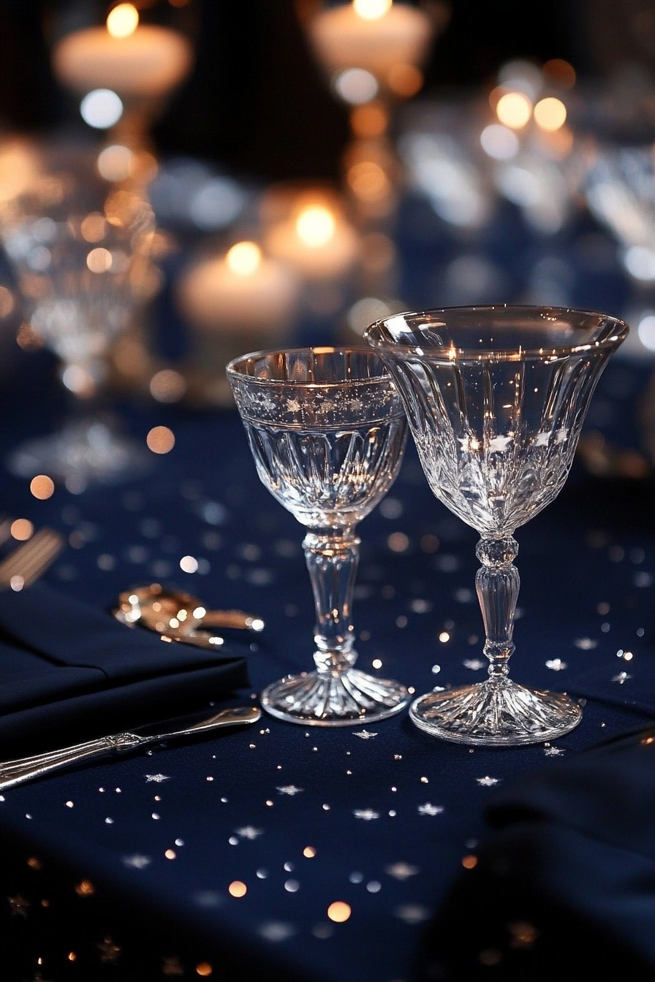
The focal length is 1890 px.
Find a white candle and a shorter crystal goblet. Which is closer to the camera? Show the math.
White candle: at (240, 294), depth ~ 132.9 cm
Shorter crystal goblet: at (327, 492), depth ~ 75.4 cm
Compare the depths: 75.4 < 132.9
Closer: shorter crystal goblet
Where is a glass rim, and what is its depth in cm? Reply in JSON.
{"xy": [499, 353], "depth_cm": 68.8}
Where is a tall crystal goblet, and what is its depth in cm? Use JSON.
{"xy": [497, 470], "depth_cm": 71.8}
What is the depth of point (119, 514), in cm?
104.7
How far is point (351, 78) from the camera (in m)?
1.565
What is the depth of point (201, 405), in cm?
128.7
